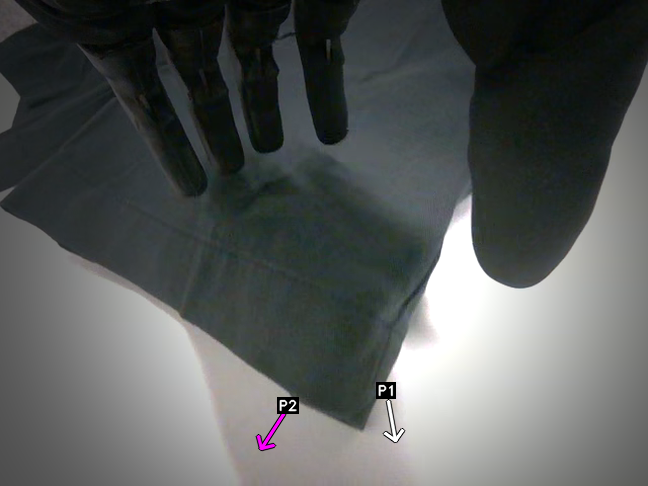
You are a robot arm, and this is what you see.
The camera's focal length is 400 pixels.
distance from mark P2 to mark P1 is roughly 7 cm
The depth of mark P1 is 19 cm.
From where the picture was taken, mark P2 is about 20 cm away.
